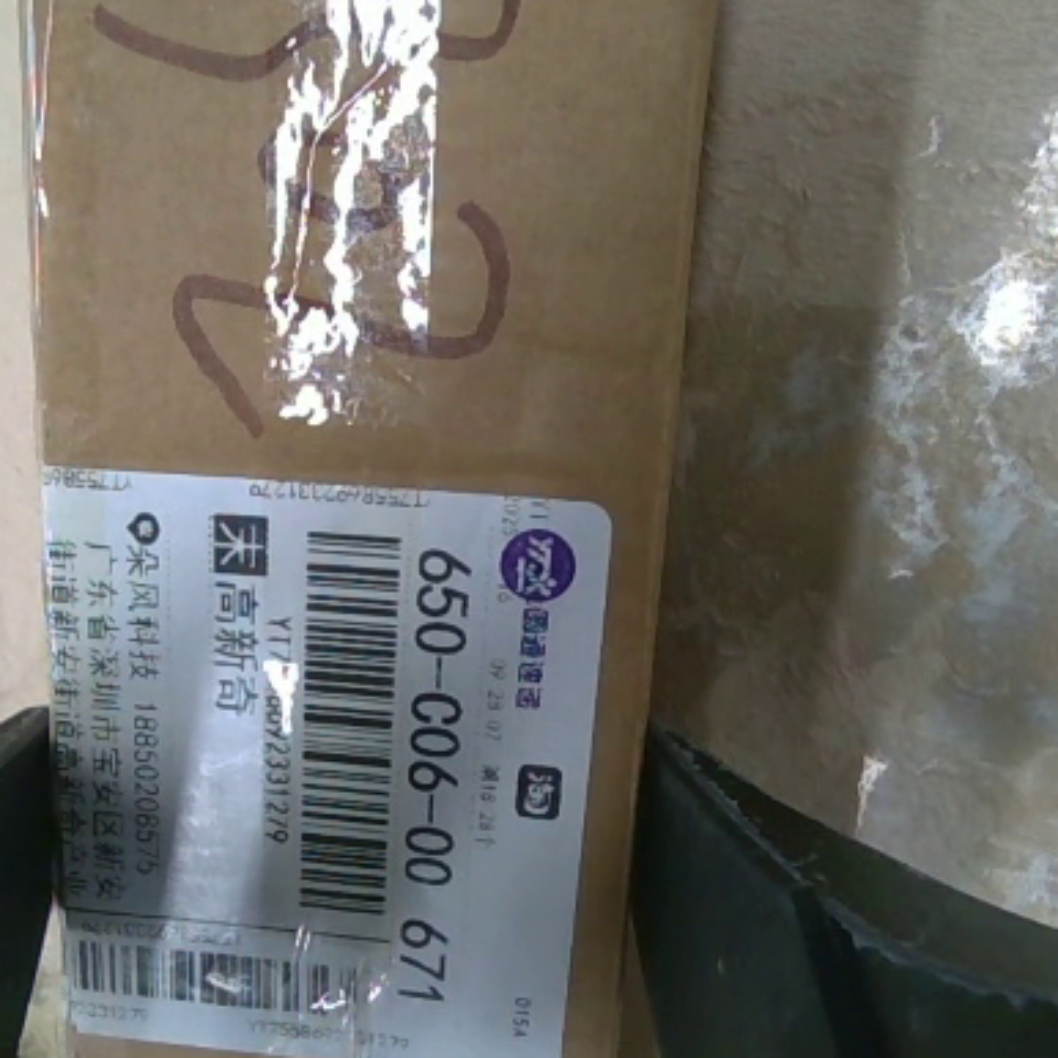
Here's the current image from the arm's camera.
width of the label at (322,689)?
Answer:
~63 millimeters
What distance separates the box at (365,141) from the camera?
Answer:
~110 millimeters
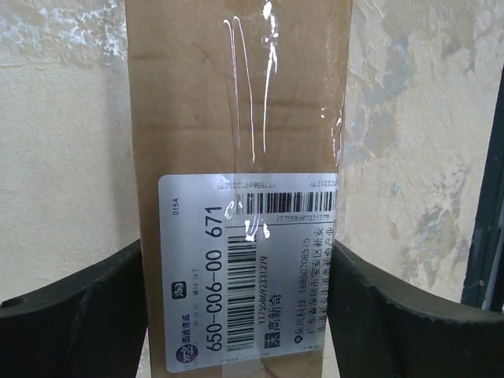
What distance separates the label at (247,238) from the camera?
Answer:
~107 millimeters
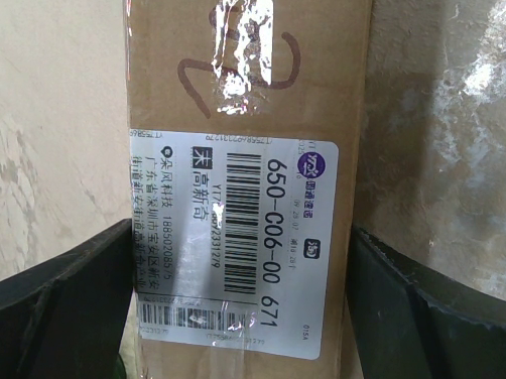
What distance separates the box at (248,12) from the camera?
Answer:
~109 millimeters
